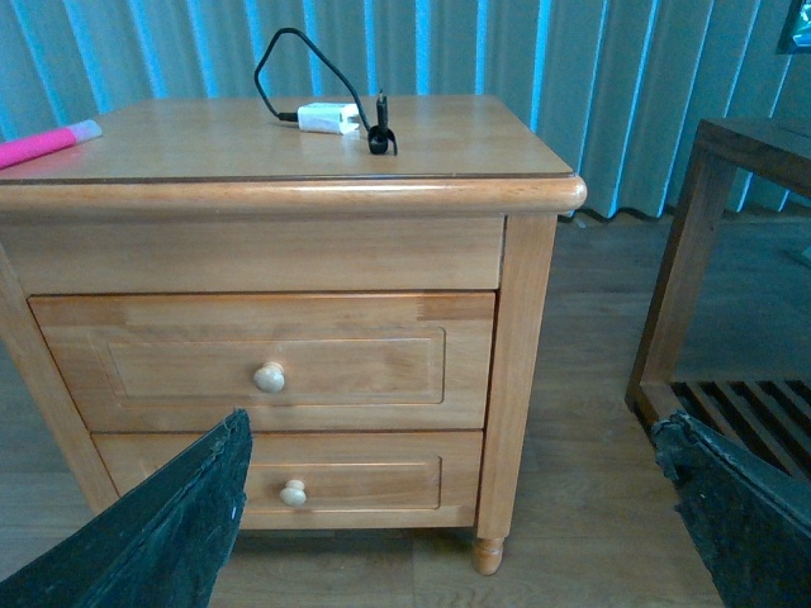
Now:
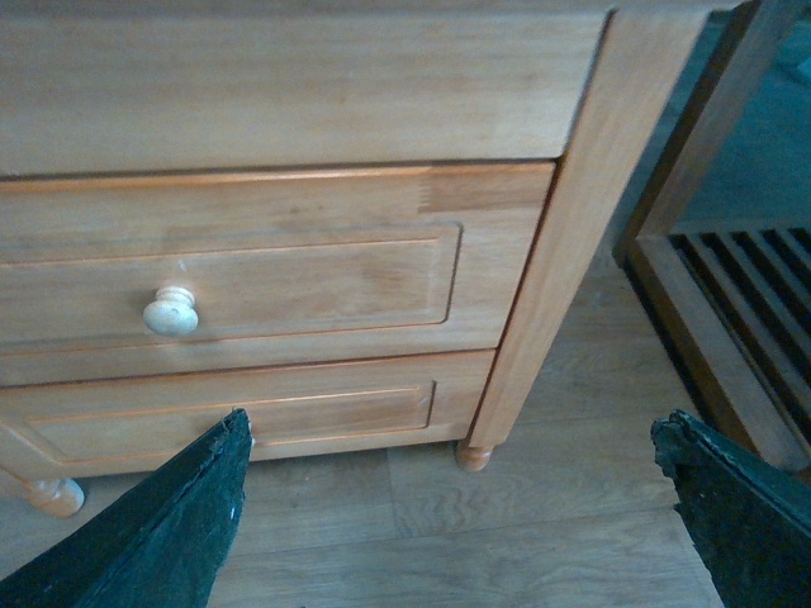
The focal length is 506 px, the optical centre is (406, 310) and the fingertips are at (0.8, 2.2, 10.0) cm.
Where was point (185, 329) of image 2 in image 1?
[276, 387]
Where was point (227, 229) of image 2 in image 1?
[309, 326]
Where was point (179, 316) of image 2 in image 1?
[274, 377]
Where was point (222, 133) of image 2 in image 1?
[314, 273]
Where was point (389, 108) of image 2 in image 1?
[398, 261]
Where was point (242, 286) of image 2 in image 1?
[312, 365]
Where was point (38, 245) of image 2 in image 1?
[209, 330]
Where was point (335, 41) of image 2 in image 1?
[371, 230]
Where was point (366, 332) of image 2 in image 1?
[389, 406]
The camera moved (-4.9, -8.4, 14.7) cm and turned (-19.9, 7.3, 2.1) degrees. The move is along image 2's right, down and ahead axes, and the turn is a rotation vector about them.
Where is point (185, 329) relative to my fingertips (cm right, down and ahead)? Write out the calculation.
Match in image 1: (276, 387)
Lens distortion: small
With the camera's turn undone = (276, 387) rotated by (19.9, -7.3, -2.1) degrees = (203, 215)
Shift in y = 215 - 329 = -114 px
Pixels from centre = 215 - 310 = -95 px
Depth = (focal length * move down - pixels from centre * move ahead) / shift = (506 * (-8.4) - (-95) * 14.7) / (-114) = (-4250.4 - (-1396.5)) / (-114) = -2853.9 / (-114) = 25.0 cm
Right of the camera = (x - centre x) * depth / focal length = (185 - 406) * 25.0 / 506 = -10.9 cm
Down from the camera = (y - centre y) * depth / focal length = (329 - 310) * 25.0 / 506 = 0.9 cm
From the fingertips = (right, down, depth) - fingertips = (-10.9, 0.9, 25.0) - (0.8, 2.2, 10.0) = (-11.7, -1.3, 15.0) cm
Would the fingertips close on that exact spot? no
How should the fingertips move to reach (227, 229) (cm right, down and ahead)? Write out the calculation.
Match in image 1: (309, 326)
Lens distortion: small
With the camera's turn undone = (309, 326) rotated by (19.9, -7.3, -2.1) degrees = (230, 147)
Shift in y = 147 - 229 = -82 px
Pixels from centre = 147 - 310 = -163 px
Depth = (focal length * move down - pixels from centre * move ahead) / shift = (506 * (-8.4) - (-163) * 14.7) / (-82) = (-4250.4 - (-2396.1)) / (-82) = -1854.3 / (-82) = 22.6 cm
Right of the camera = (x - centre x) * depth / focal length = (227 - 406) * 22.6 / 506 = -8.0 cm
Down from the camera = (y - centre y) * depth / focal length = (229 - 310) * 22.6 / 506 = -3.6 cm
From the fingertips = (right, down, depth) - fingertips = (-8.0, -3.6, 22.6) - (0.8, 2.2, 10.0) = (-8.8, -5.8, 12.6) cm
Would the fingertips close on that exact spot? no
